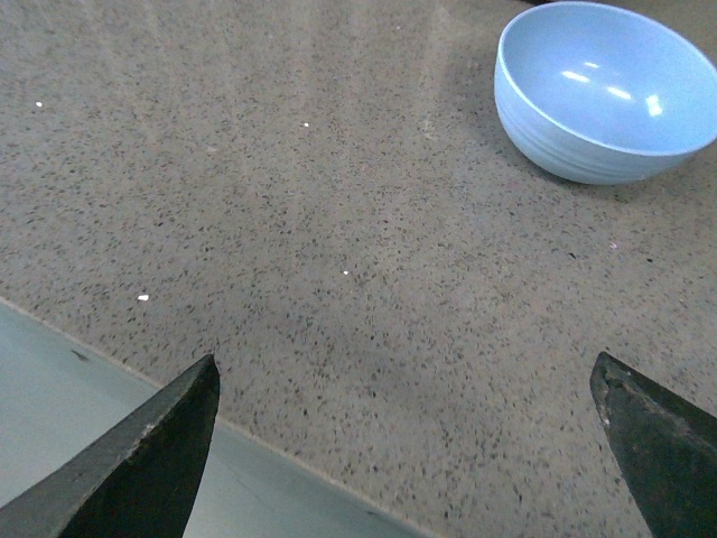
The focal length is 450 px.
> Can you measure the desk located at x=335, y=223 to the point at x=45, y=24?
27.9 centimeters
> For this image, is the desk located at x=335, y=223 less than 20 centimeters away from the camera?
no
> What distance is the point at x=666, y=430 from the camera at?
7.8 centimeters
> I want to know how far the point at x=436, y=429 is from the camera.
20.6 centimeters
